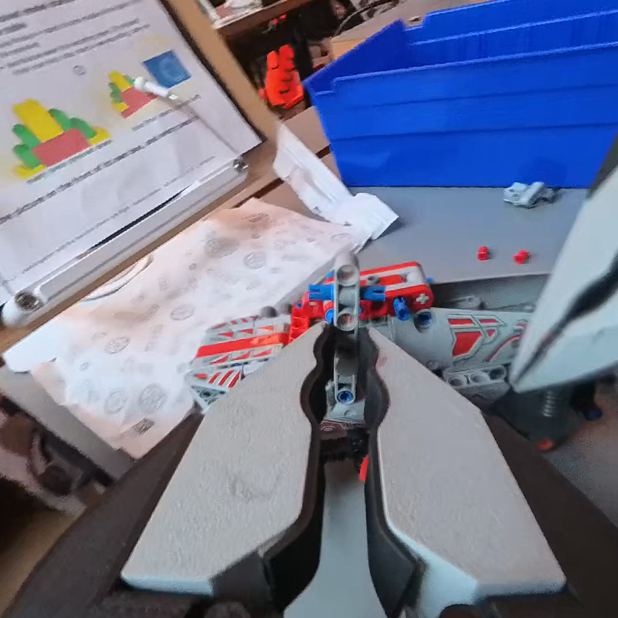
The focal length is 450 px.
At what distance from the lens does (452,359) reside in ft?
0.518

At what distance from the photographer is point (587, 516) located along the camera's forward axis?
0.214 feet

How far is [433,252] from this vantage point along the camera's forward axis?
355 millimetres

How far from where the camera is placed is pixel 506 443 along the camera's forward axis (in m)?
0.081

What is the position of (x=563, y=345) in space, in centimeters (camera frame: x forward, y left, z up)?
(12.8, -7.7, -1.2)

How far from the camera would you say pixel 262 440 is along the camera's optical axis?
0.086 metres

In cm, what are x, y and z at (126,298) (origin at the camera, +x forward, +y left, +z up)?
(38.1, 14.3, 0.1)

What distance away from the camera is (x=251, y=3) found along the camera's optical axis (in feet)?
6.550

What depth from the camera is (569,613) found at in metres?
0.052

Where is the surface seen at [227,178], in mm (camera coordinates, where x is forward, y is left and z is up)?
(387, 62, 97)

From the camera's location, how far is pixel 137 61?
391mm

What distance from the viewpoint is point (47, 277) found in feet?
0.999
